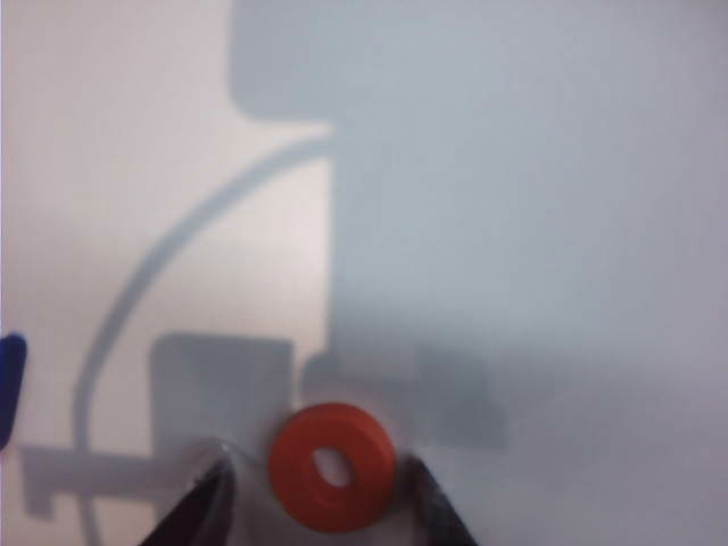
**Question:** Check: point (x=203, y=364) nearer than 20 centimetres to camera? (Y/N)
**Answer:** Y

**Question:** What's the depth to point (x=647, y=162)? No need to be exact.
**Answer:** 8 centimetres

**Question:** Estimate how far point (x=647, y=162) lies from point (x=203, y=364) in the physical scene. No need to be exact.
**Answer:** 9 centimetres

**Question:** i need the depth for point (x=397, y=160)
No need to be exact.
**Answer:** 9 centimetres

